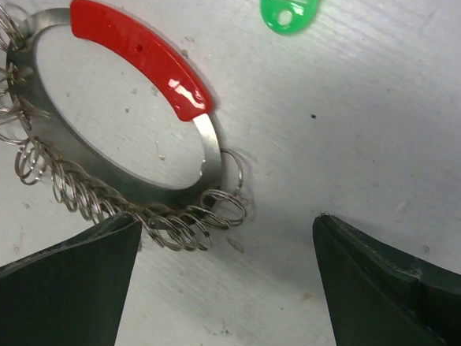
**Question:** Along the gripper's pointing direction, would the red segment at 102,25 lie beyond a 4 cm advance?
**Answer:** Yes.

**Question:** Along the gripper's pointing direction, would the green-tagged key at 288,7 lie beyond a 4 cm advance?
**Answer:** Yes.

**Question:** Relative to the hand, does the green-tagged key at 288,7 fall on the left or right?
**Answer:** Looks like right.

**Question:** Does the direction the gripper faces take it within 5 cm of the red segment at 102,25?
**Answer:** No.

